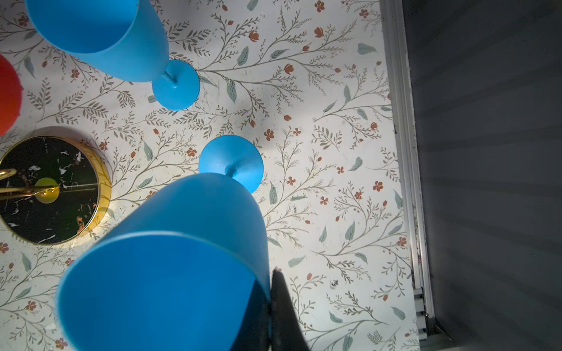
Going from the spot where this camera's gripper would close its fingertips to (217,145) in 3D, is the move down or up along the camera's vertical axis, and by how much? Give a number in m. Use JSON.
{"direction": "up", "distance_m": 0.077}

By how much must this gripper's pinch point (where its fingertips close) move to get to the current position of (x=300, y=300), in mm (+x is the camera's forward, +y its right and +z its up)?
(231, 51, -150)

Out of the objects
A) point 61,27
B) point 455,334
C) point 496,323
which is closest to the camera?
point 61,27

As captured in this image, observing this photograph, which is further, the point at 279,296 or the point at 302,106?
the point at 302,106

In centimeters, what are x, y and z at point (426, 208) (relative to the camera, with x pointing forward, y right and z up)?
(36.9, 29.4, -6.7)

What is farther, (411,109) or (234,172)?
(411,109)

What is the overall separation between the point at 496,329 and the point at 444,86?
1.096 ft

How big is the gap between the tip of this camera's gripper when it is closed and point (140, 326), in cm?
6.6

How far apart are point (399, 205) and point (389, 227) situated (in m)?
0.04

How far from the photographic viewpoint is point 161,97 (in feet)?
1.02

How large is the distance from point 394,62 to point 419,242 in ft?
1.03

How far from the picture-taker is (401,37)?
36.8 centimetres

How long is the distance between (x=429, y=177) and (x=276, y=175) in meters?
0.28

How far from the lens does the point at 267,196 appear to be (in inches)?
12.68

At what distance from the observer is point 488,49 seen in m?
0.24

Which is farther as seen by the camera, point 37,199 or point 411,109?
point 411,109

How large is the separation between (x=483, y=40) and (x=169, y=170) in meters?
0.46

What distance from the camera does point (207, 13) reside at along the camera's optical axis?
1.033 ft

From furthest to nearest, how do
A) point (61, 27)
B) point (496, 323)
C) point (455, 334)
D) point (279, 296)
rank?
point (455, 334) → point (496, 323) → point (61, 27) → point (279, 296)

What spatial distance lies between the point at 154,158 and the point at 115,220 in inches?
4.47

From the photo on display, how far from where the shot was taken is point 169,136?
316mm

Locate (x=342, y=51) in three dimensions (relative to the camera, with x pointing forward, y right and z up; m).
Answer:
(0.322, 0.118, 0.184)

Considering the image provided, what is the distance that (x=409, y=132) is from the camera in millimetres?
370

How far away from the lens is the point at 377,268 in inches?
12.90

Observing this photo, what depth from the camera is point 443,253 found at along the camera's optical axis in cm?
34.6

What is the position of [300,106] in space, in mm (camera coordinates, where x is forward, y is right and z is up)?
(322, 49, 100)

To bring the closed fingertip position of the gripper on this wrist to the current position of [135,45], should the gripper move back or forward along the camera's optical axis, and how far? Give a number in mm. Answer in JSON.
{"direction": "forward", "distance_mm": 70}
